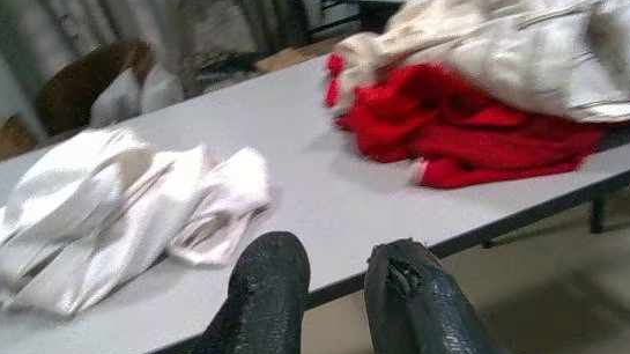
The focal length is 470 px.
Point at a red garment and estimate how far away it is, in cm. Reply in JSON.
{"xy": [468, 127], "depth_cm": 42.5}
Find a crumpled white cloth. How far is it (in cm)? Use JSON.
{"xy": [98, 219], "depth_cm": 38.1}
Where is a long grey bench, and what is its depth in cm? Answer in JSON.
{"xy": [308, 197], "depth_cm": 44.0}
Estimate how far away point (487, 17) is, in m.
0.483
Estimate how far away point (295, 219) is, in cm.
41.4
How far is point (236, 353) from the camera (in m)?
0.061
